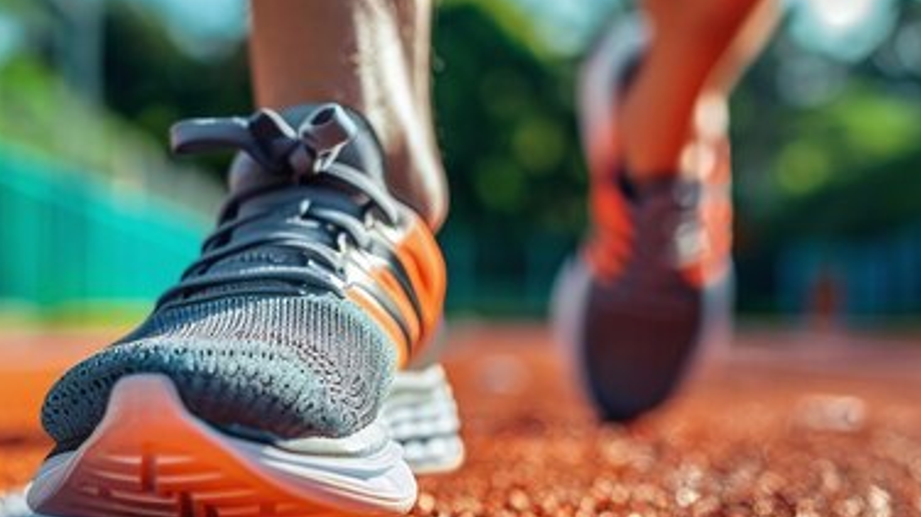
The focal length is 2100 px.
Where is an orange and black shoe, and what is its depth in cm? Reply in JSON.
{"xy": [268, 356], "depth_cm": 64.2}
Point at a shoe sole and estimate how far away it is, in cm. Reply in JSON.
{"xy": [219, 474], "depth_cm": 62.5}
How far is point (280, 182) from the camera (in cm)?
75.7
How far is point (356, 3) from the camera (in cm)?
78.1
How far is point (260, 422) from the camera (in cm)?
62.8
